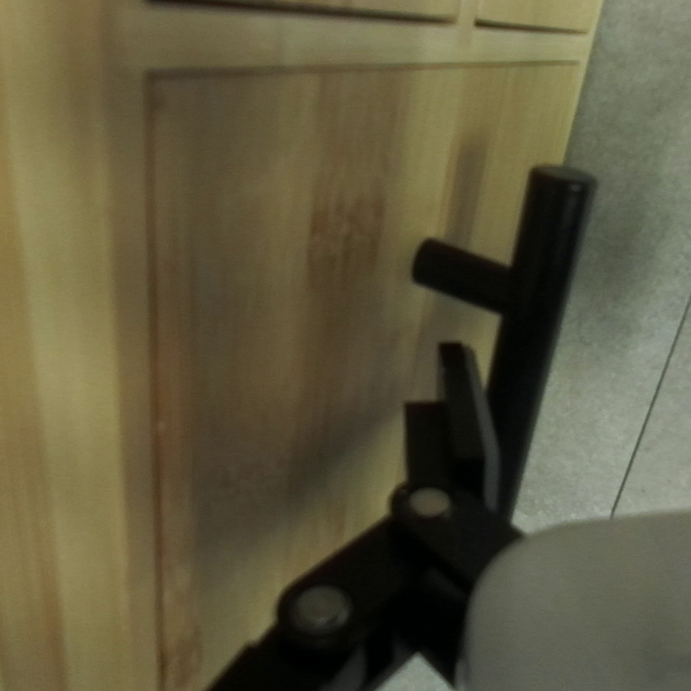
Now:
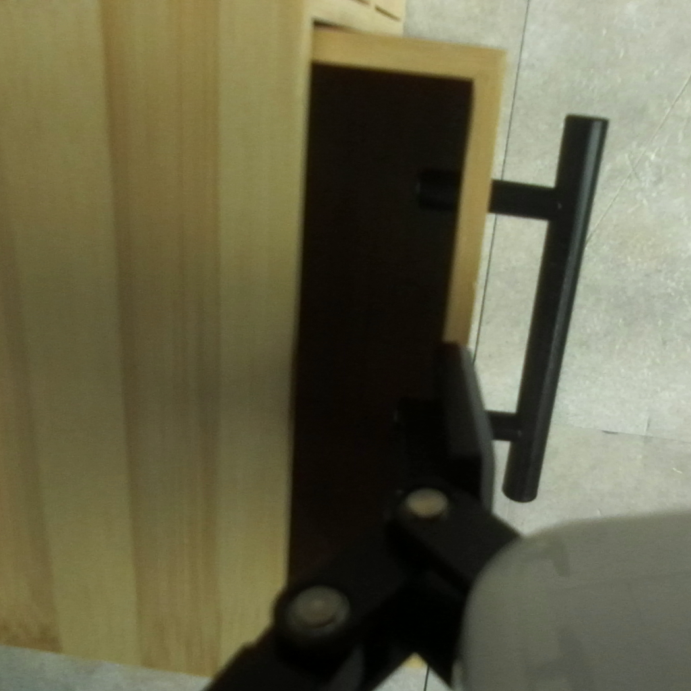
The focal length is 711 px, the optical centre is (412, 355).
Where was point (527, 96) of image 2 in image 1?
out of view
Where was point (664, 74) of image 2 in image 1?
out of view
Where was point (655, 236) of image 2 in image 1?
out of view
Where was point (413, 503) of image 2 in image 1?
on the gripper
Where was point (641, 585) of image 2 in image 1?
on the gripper
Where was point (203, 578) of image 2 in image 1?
out of view
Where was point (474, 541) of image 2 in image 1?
on the gripper
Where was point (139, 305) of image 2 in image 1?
out of view
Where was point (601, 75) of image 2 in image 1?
out of view
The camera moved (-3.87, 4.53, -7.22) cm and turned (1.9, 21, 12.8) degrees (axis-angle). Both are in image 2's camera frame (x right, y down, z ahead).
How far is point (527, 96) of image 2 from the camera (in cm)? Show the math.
Same point in image 1: out of view, so can't triangulate
Depth by eye ≈ 28.0 cm
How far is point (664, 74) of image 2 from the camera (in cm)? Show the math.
Same point in image 1: out of view, so can't triangulate
Depth by eye ≈ 27.2 cm
